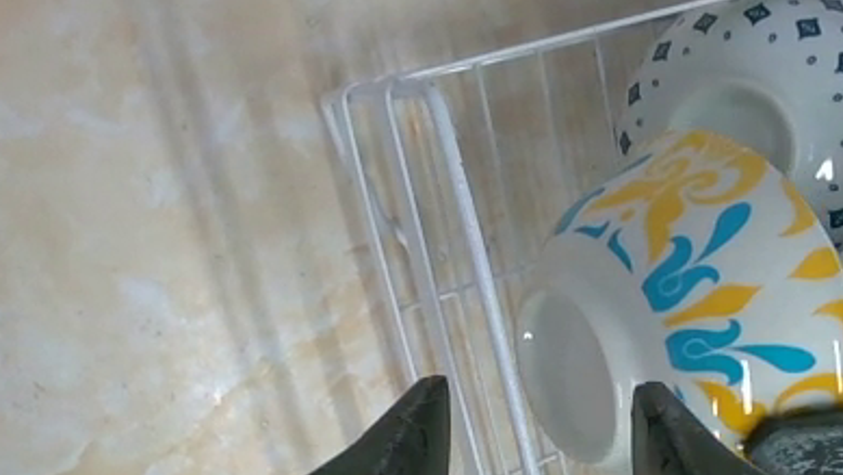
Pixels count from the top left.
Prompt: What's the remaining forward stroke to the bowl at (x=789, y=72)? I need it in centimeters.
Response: 15.8 centimeters more.

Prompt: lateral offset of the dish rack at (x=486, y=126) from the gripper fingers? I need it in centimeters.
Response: It comes to 2.5 centimeters to the left.

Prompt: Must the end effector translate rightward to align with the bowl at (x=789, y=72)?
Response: Yes

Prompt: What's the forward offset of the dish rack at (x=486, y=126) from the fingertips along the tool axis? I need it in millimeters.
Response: Approx. 214 millimeters.

